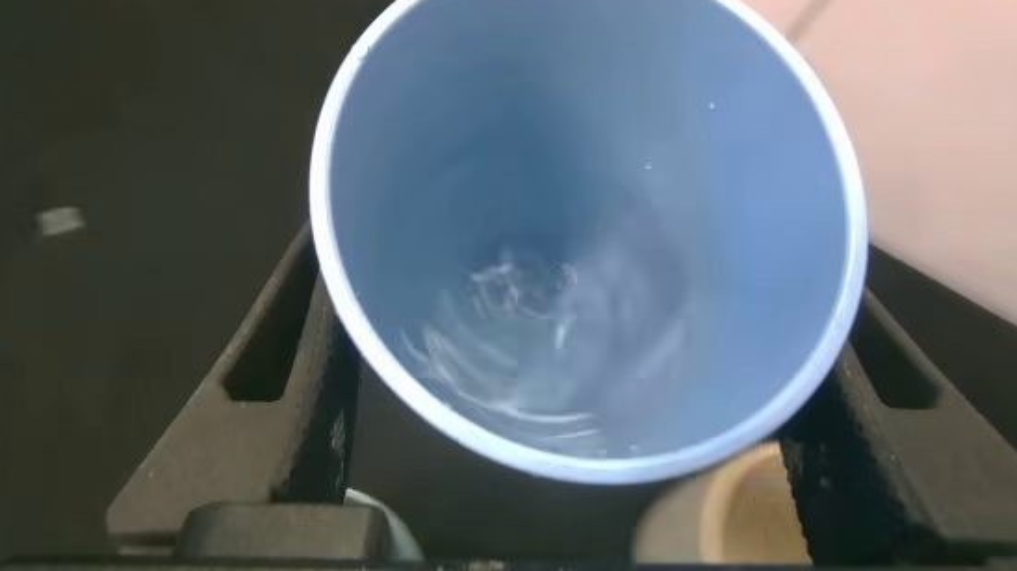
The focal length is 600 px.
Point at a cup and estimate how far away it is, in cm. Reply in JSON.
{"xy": [583, 145], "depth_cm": 12.6}
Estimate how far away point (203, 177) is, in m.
0.352
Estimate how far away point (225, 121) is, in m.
0.374
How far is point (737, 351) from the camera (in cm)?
9.8
